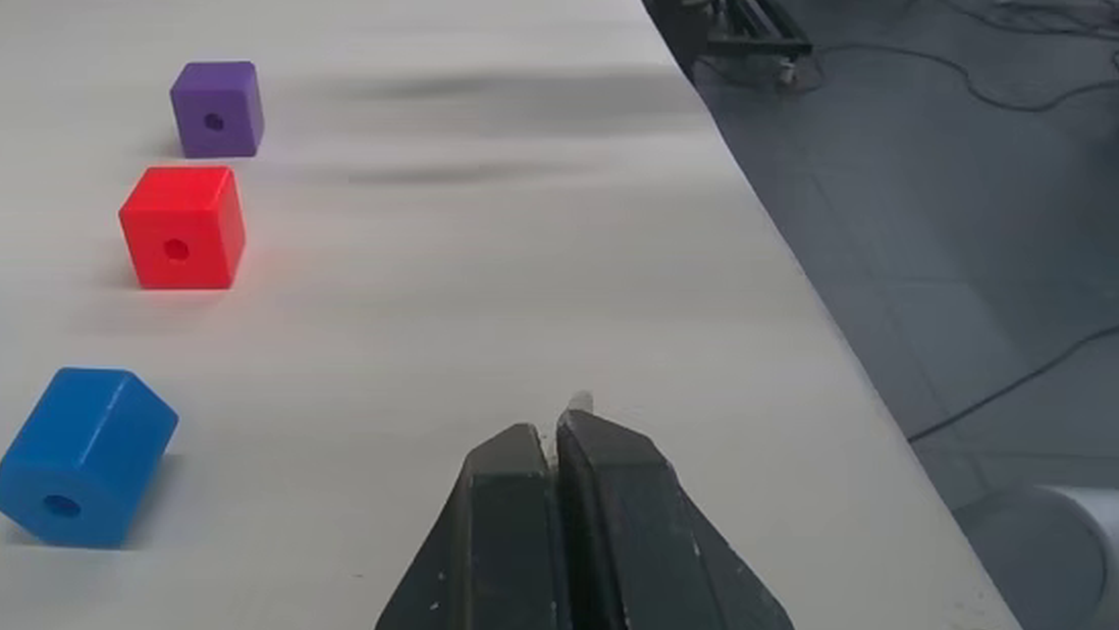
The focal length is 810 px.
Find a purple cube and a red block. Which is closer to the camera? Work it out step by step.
Purple cube: at (215, 96), depth: about 30.6 cm
Red block: at (182, 221), depth: about 23.7 cm
Depths: 23.7 < 30.6
Closer to the camera: red block
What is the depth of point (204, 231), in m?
0.239
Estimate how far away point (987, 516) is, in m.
0.336
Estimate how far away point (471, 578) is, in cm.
6.6
